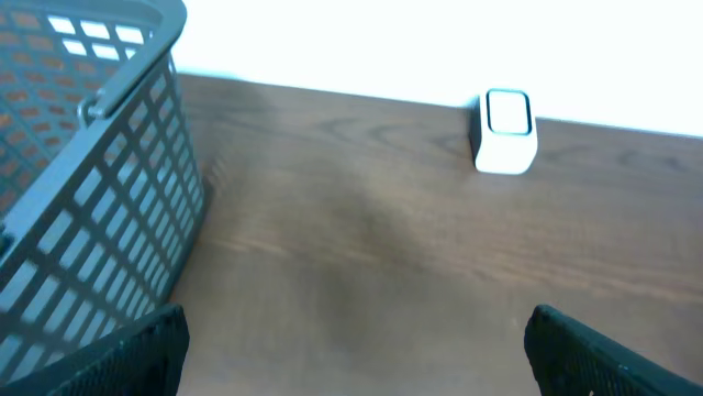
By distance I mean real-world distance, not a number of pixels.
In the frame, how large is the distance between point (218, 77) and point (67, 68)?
308mm

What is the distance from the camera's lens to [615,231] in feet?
1.763

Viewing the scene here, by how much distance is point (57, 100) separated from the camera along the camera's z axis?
1.397 feet

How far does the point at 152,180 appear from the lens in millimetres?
323

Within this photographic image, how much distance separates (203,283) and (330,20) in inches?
17.37

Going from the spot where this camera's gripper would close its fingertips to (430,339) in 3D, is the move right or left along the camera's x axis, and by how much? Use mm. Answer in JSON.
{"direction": "right", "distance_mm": 92}

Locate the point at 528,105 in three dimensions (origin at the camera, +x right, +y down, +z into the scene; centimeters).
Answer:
(27.8, -14.9, 56.6)

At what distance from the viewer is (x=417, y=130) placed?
0.633 m

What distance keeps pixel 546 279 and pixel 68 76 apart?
64.0cm

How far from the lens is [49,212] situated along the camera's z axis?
0.653 feet

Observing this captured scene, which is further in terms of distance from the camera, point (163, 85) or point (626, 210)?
point (626, 210)

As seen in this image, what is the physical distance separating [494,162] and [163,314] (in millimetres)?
558

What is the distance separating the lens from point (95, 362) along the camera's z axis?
0.215 feet

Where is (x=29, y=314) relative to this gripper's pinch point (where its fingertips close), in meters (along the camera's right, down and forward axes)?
(-0.196, 0.036, 0.118)

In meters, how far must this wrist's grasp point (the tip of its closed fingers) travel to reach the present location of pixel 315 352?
0.351

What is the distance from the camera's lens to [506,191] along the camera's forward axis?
22.33 inches

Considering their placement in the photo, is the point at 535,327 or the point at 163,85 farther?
the point at 163,85

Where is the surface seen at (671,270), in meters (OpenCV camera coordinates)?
(0.455, 0.103, 0.506)

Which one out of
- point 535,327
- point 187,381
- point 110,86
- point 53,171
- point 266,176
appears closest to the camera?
point 535,327

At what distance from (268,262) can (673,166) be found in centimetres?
71.3

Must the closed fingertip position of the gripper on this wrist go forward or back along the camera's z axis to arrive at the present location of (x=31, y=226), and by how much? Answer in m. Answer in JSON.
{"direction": "forward", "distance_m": 0.090}

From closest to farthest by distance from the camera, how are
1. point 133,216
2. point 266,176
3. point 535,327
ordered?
point 535,327
point 133,216
point 266,176

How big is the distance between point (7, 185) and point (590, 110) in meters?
0.910

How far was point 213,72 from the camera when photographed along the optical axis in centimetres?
67.7

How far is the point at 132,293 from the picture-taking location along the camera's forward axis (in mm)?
328

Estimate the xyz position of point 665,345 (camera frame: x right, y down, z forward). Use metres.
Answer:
(0.391, 0.185, 0.445)
